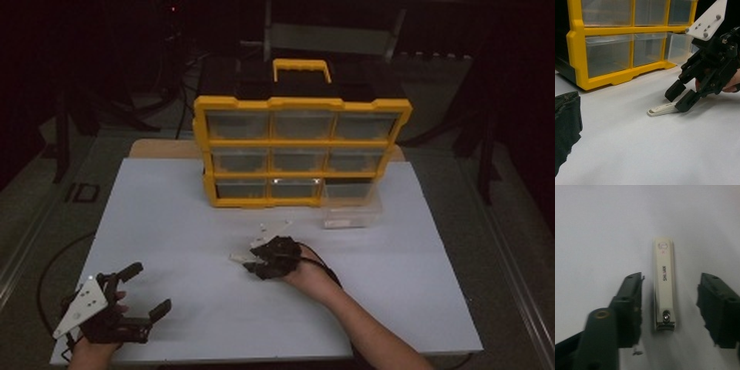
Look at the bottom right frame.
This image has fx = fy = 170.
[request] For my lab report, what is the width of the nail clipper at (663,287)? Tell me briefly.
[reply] Width-wise, the nail clipper at (663,287) comes in at 0.013 metres.
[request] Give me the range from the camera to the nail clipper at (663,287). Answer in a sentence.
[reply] The photo places the nail clipper at (663,287) at a depth of 0.109 metres.
